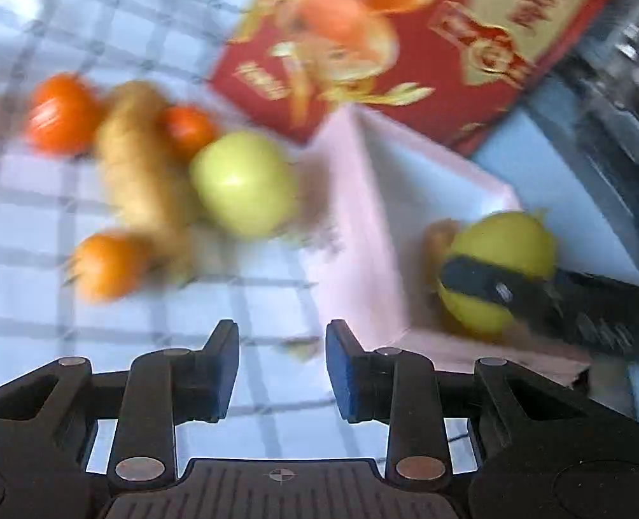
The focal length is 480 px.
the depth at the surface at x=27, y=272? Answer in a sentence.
The surface at x=27, y=272 appears at a camera distance of 199 mm.

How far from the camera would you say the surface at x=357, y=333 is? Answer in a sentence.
The surface at x=357, y=333 sits 253 mm from the camera.

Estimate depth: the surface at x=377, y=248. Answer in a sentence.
The depth of the surface at x=377, y=248 is 257 mm.

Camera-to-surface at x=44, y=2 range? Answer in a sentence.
Along the camera's viewing axis, the surface at x=44, y=2 is 246 mm out.

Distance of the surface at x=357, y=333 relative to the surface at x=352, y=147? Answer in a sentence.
Measured point to point, the surface at x=352, y=147 and the surface at x=357, y=333 are 124 mm apart.

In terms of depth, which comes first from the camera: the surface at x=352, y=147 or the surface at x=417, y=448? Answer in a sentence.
Measured from the camera, the closer of the surface at x=352, y=147 and the surface at x=417, y=448 is the surface at x=417, y=448.

